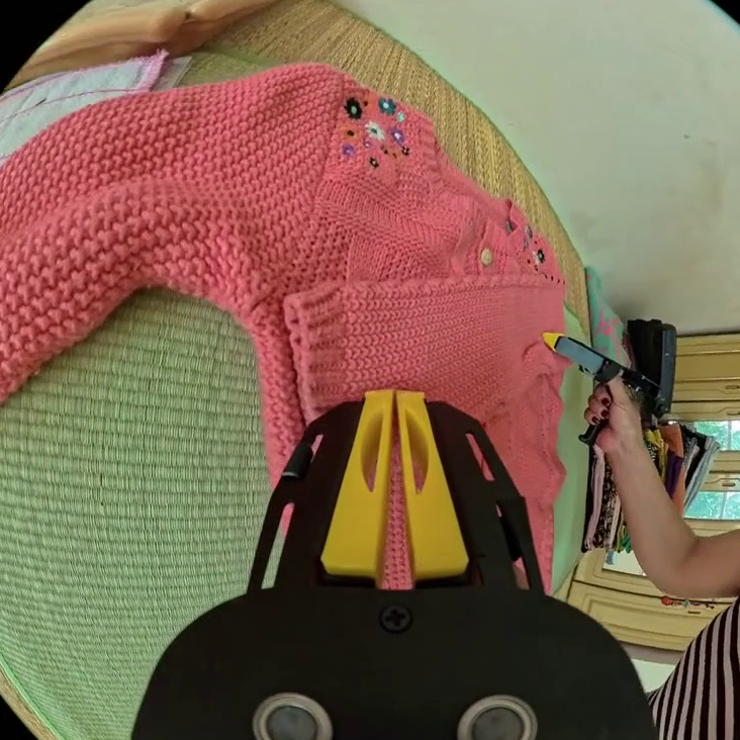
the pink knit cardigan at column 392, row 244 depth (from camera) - 0.19m
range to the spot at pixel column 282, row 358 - 0.13m
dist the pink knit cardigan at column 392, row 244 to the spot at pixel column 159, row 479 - 0.19m
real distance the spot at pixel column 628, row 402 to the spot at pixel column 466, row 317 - 0.25m
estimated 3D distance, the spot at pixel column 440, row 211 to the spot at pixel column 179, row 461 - 0.25m
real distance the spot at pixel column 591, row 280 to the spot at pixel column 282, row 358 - 0.91m
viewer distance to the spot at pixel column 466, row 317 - 0.22m
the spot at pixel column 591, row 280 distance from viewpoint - 0.66m
